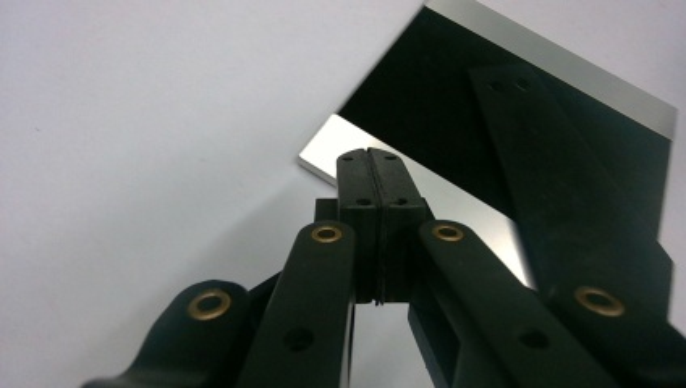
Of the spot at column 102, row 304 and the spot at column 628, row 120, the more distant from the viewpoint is the spot at column 628, row 120.
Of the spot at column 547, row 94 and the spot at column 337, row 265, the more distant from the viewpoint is the spot at column 547, row 94.
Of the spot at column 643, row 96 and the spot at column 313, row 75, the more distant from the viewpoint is the spot at column 643, row 96.
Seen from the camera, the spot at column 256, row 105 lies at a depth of 0.16 metres.
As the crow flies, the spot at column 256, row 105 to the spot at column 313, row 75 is 0.03 metres.
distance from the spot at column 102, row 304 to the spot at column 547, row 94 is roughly 0.22 metres
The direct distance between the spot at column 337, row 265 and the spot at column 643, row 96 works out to 0.24 metres.
